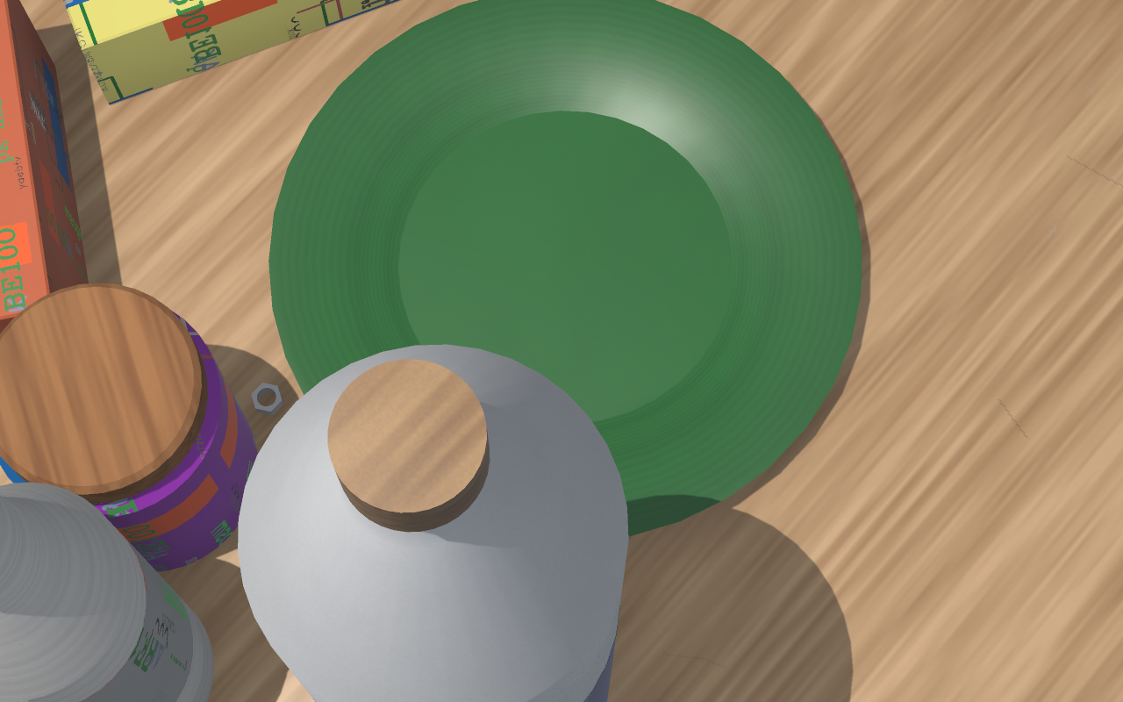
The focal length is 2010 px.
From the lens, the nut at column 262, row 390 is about twenty-eight inches away.
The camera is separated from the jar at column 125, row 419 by twenty-three inches.
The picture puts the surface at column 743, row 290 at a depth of twenty-eight inches.
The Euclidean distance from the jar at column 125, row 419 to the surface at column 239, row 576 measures four inches.
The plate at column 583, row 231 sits twenty-eight inches from the camera.
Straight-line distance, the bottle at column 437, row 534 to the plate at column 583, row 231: thirteen inches.
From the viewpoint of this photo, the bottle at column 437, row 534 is fifteen inches away.
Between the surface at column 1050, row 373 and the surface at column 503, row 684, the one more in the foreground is the surface at column 503, row 684.
